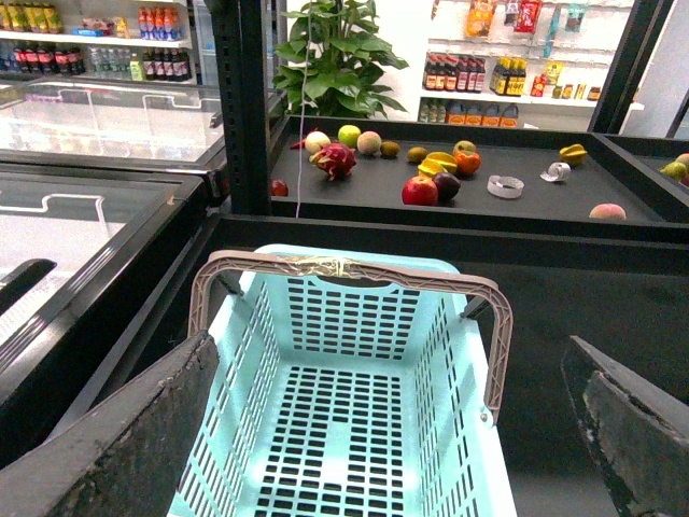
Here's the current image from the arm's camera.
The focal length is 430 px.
Quick one: the point at column 266, row 385 or the point at column 286, row 267, which is farther out from the camera?
Answer:
The point at column 266, row 385
Could you estimate how far the point at column 468, row 186 is from the camera?
Answer:
136.1cm
How much distance separates the camera from the point at column 408, row 307?
Answer:
65.3cm
Give me the depth of the point at column 612, row 206.
Answer:
113.8cm
